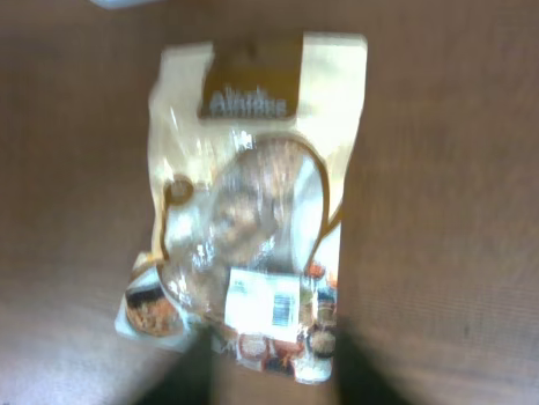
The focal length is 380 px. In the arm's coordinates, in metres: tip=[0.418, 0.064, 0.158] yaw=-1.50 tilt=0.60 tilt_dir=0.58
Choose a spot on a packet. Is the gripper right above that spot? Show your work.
Packet: pixel (256, 103)
Where the gripper would land: (351, 267)
Gap right in the image: about -0.063 m
Gap up in the image: about 0.114 m
Image right, in the arm's axes = (cos(yaw), sin(yaw)) = (cos(-1.50), sin(-1.50)) = (0.071, -0.997)
Image up, in the arm's axes = (-sin(yaw), cos(yaw)) = (0.997, 0.071)
Move = gap right * image right + gap up * image up = -0.063 * (0.071, -0.997) + 0.114 * (0.997, 0.071) = (0.109, 0.071) m
Target = tip + move = (0.418, 0.064) + (0.109, 0.071) = (0.527, 0.135) m
Distance to move = sqrt(0.109^2 + 0.071^2) = 0.130 m
Lined up (within 0.02 m)? 0.130 >= 0.02, so no
